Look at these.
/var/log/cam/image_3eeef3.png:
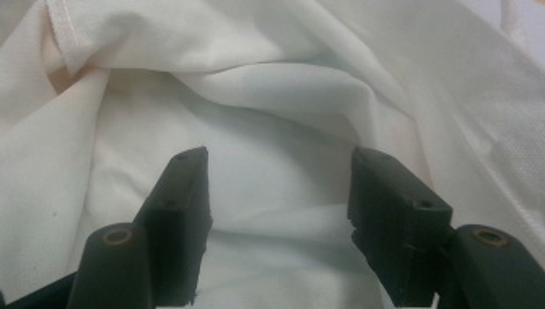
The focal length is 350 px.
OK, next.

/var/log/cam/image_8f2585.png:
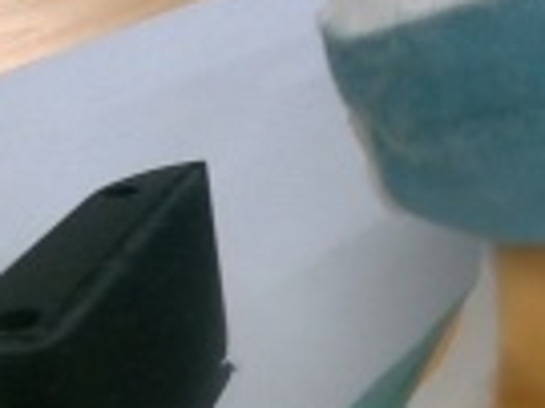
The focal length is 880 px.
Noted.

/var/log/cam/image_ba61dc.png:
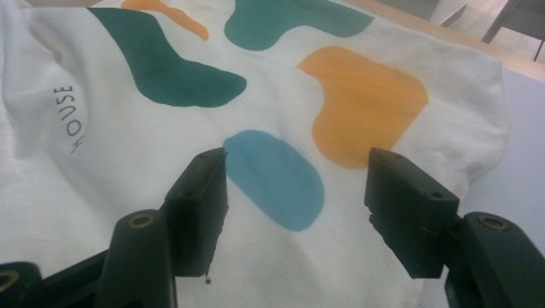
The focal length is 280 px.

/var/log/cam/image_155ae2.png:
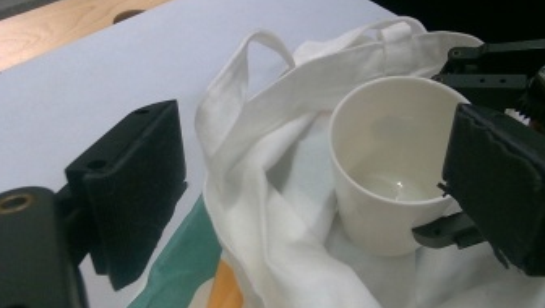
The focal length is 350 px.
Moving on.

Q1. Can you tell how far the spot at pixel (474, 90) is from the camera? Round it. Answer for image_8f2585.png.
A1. Somewhere near 6 inches.

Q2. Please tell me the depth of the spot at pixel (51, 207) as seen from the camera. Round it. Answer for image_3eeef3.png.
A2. The depth is 5 inches.

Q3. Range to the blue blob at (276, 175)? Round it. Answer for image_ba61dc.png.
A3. Roughly 6 inches from the viewpoint.

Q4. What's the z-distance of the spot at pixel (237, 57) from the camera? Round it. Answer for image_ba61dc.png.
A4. 10 inches.

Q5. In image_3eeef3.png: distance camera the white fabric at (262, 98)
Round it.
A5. Roughly 7 inches from the viewpoint.

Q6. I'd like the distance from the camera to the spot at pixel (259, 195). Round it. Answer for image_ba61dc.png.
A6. Approximately 6 inches.

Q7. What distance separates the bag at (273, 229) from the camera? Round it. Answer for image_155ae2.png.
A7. 8 inches from the camera.

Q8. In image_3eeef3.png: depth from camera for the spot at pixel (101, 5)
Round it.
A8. Looks like 6 inches.

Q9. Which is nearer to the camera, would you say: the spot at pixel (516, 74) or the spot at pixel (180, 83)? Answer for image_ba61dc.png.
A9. The spot at pixel (180, 83) is the nearer one.

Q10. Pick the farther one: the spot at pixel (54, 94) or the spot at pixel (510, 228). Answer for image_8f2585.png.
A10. The more distant is the spot at pixel (54, 94).

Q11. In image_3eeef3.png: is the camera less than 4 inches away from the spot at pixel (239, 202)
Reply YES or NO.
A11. NO

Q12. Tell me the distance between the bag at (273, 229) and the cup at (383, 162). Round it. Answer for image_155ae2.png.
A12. It comes to 4 inches.

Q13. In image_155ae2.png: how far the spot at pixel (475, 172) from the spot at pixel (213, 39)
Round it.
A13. I'd say 13 inches.

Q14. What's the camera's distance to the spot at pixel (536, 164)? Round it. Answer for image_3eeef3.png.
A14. About 5 inches from the camera.

